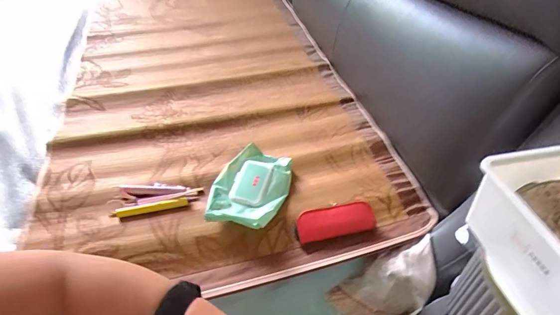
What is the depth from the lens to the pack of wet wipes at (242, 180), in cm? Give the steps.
Opposite edges: (252, 142), (221, 221)
Real span across the view ~ 16.4 cm
Span in pixels = sqrt((252 - 221)**2 + (221 - 142)**2) = 85 px
Focal length ~ 370 px
Depth = focal length * real span / span in pixels = 370 * 16.4 / 85 = 71.4 cm
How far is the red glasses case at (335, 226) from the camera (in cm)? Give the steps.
Opposite edges: (295, 229), (373, 212)
Real span across the view ~ 14.1 cm
Span in pixels = sqrt((373 - 295)**2 + (229 - 212)**2) = 80 px
Depth = focal length * real span / span in pixels = 370 * 14.1 / 80 = 65.2 cm
